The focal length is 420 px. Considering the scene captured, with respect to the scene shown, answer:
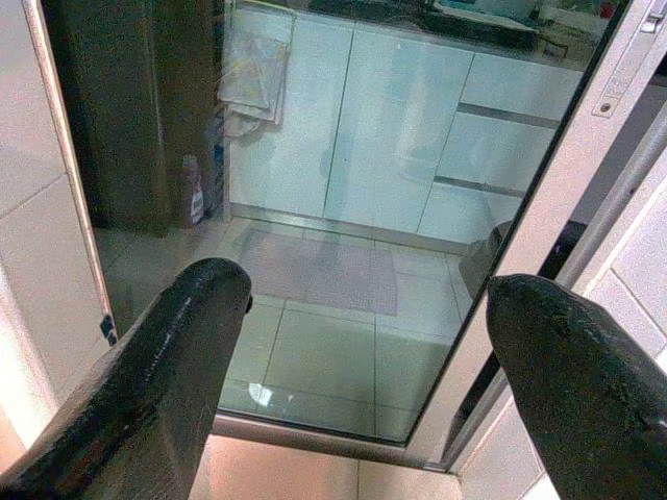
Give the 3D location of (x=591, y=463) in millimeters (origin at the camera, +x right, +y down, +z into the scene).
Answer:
(41, 35, 68)

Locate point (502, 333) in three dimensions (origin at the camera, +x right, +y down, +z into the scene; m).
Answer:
(0.038, 0.020, 0.096)

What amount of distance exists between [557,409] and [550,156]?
40.6cm

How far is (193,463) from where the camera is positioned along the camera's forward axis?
0.075 meters

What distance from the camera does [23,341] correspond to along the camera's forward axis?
18.82 inches

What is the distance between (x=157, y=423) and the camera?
0.201 feet

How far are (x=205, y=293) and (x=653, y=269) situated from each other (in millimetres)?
436

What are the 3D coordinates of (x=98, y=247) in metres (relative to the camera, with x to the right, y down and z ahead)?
(-0.327, 0.004, 0.585)

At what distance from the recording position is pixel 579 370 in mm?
70

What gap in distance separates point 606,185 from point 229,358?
448 millimetres

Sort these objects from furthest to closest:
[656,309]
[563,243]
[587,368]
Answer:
[563,243], [656,309], [587,368]

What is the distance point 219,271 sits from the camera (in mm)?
90

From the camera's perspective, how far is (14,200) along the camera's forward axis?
1.363 feet

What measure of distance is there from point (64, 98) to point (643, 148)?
58.6cm

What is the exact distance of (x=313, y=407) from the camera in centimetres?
85.5

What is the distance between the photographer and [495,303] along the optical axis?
0.099m

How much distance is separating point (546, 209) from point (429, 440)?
540 mm

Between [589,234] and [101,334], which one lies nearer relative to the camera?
[589,234]

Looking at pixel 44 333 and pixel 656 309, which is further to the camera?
pixel 44 333

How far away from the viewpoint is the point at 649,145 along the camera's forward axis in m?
0.392

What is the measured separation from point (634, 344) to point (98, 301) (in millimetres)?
660

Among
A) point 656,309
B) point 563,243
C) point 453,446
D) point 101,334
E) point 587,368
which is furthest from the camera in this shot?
point 453,446

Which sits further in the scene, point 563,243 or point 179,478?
point 563,243
